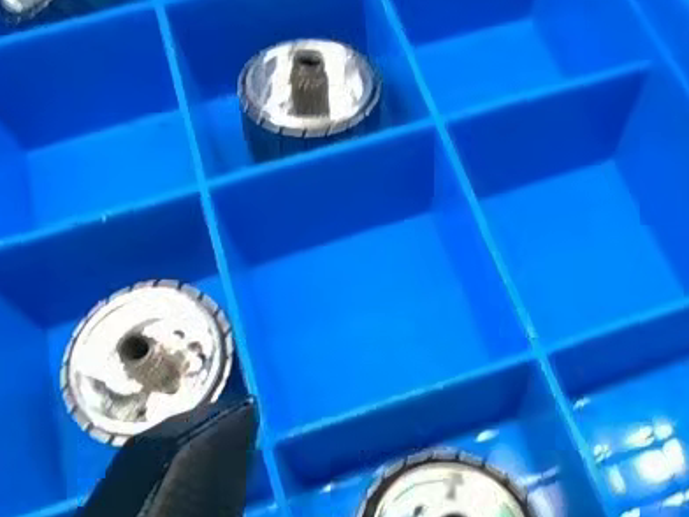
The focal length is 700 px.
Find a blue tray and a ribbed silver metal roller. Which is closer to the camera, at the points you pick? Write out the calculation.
Blue tray: at (577, 225), depth: about 20.0 cm
Ribbed silver metal roller: at (152, 354), depth: about 15.9 cm
Depths: 15.9 < 20.0
Answer: ribbed silver metal roller
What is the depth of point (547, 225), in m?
0.20
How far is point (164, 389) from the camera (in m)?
0.16
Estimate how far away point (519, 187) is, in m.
0.20
